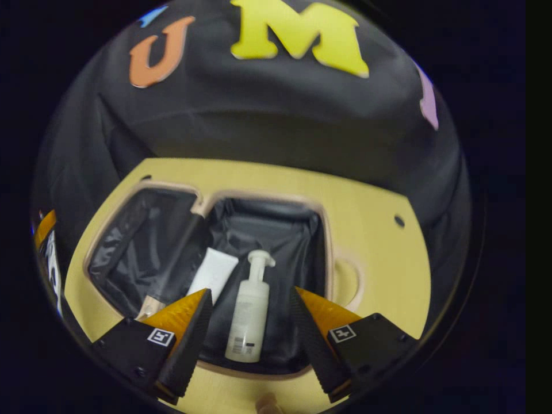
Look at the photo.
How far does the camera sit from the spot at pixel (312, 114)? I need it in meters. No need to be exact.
0.50 m
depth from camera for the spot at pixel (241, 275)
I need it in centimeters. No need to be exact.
29 cm
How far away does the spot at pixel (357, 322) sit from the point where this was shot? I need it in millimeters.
77 mm
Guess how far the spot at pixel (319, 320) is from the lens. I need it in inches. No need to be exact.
4 in
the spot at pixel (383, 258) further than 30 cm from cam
Yes
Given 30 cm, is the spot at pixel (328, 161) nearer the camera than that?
No
